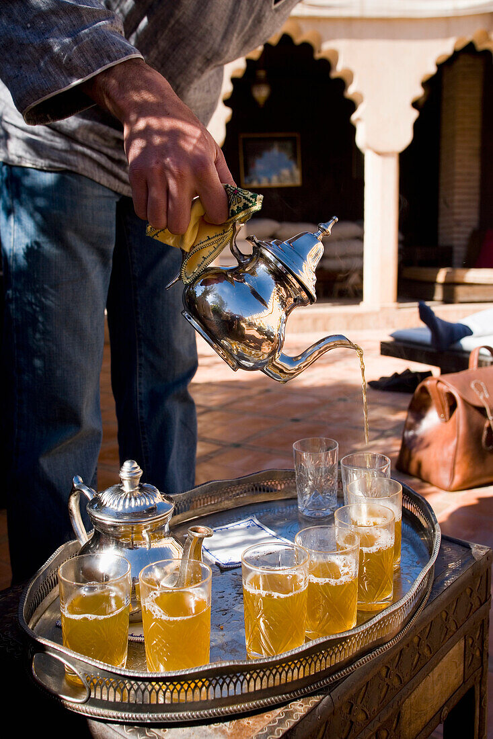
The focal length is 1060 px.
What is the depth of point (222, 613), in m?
1.034
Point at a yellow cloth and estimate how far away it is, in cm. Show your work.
Pixel: (206, 232)
Edge pixels: (179, 271), (255, 193)
Apparent size = √((255 - 179)² + (271 - 193)²) = 109 px
Actual size ≈ 11.4 cm
Distance = focal length × actual size / apparent size = 1060 × 11.4 / 109 = 110.9 cm
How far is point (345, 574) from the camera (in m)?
0.989
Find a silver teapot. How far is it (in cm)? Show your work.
Pixel: (259, 303)
Edge pixels: (220, 355), (335, 217)
Apparent size = √((335 - 220)² + (355 - 217)²) = 180 px
Actual size ≈ 18.6 cm
Distance = focal length × actual size / apparent size = 1060 × 18.6 / 180 = 109.5 cm
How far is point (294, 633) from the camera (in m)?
0.961
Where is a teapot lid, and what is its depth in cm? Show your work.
Pixel: (130, 500)
Edge pixels: (89, 502), (171, 499)
Apparent size = √((171 - 89)² + (502 - 499)²) = 82 px
Actual size ≈ 8.2 cm
Distance = focal length × actual size / apparent size = 1060 × 8.2 / 82 = 106.0 cm
